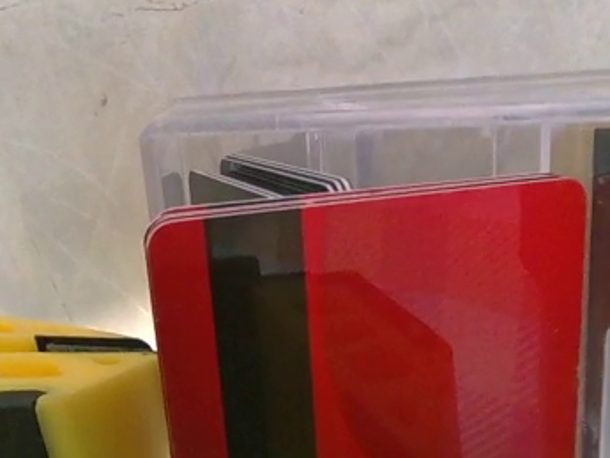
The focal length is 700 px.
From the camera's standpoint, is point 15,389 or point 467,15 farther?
point 467,15

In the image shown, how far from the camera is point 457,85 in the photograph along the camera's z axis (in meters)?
0.132

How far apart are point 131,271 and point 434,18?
0.084 meters

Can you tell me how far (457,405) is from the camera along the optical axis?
0.292ft

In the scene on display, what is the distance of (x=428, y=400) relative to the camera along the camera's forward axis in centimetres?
8.8

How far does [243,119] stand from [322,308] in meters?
0.068

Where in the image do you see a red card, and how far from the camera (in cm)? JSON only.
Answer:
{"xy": [441, 358], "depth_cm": 8.8}

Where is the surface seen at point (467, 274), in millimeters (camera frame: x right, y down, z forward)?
(20, 6, 86)

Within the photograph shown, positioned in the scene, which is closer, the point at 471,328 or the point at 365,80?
the point at 471,328

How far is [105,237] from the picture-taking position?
0.157 meters

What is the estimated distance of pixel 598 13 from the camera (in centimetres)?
12.4

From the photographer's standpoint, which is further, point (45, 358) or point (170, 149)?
point (170, 149)

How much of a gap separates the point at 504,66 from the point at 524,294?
2.23 inches

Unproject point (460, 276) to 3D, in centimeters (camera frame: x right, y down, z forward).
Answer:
(1.9, 0.6, 8.6)

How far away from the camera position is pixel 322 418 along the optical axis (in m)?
0.087

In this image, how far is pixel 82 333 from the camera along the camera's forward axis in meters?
0.127

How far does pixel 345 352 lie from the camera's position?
86 millimetres

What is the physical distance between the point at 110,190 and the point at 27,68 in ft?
0.105
